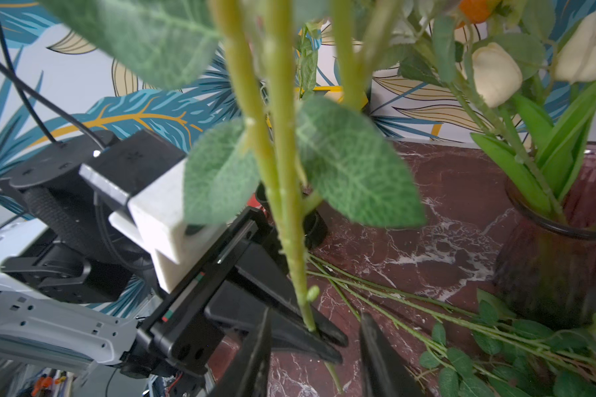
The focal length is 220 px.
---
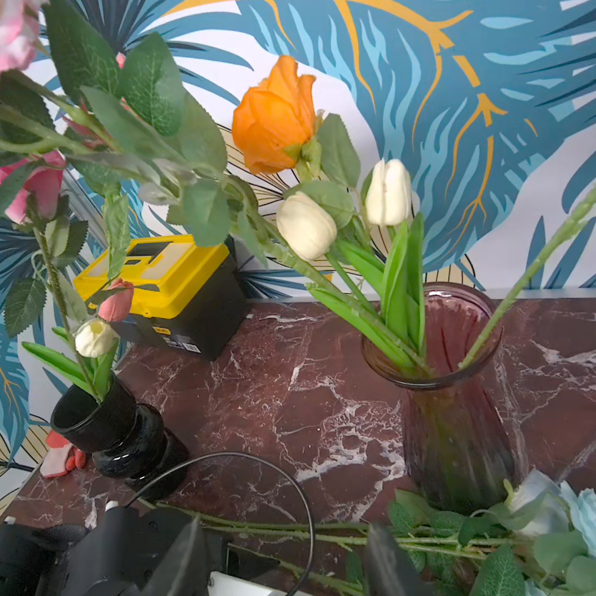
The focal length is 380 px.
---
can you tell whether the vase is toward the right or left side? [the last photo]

Right

